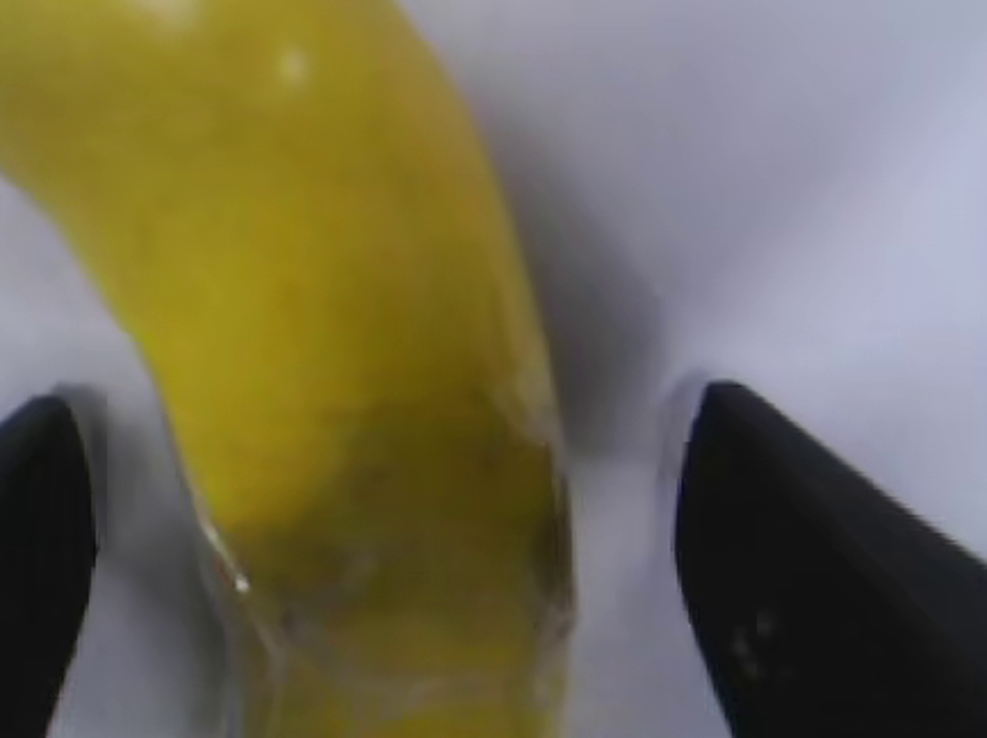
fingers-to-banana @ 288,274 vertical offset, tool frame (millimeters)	33 up
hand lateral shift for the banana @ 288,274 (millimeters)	9 left
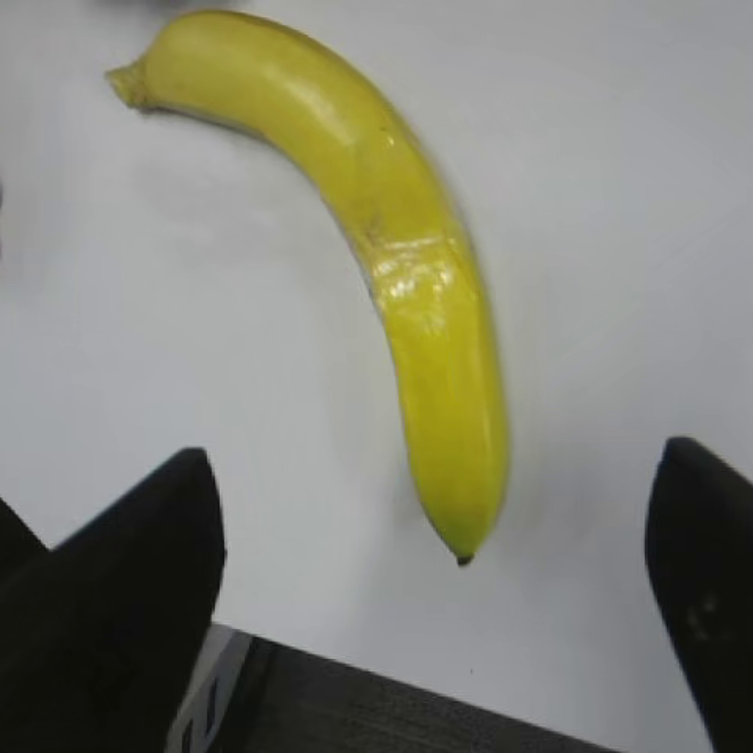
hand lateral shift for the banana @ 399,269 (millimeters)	10 left
